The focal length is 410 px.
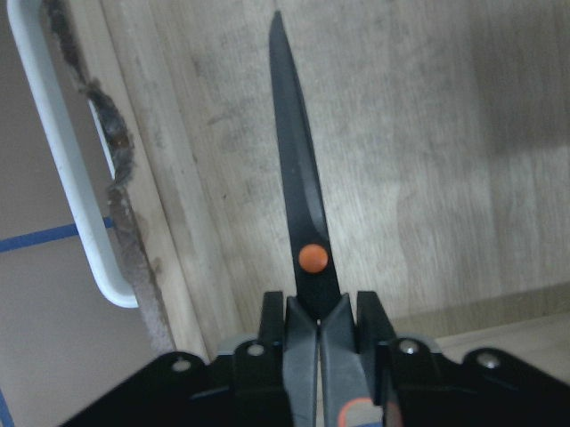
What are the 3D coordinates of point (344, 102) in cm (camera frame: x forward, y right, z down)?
(22.9, 3.1, -6.1)

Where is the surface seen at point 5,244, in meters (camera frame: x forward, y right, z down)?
(0.330, -0.228, 0.025)

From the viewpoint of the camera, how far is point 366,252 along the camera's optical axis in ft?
0.774

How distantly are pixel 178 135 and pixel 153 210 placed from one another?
51 mm

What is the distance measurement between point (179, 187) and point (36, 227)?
189 mm

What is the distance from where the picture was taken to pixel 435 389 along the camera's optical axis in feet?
0.294

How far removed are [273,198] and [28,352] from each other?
0.856 feet

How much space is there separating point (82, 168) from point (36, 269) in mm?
166

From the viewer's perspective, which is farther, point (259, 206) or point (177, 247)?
point (259, 206)

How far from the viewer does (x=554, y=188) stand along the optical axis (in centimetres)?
22.9

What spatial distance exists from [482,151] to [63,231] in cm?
31.2

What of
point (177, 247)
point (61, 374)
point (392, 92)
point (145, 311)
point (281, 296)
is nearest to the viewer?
point (281, 296)

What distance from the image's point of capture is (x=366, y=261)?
0.236 metres

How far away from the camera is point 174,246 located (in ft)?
0.669

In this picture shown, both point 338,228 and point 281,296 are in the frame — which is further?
point 338,228

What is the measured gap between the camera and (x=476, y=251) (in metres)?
0.234

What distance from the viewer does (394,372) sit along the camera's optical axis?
97 mm

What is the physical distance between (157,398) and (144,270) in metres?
0.096

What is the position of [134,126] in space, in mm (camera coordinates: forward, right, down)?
(197, -74, -41)

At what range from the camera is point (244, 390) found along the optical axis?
0.088m

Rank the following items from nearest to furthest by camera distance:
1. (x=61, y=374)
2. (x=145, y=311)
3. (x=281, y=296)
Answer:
(x=281, y=296), (x=145, y=311), (x=61, y=374)

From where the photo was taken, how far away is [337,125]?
23.0 centimetres

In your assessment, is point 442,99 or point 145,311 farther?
point 442,99
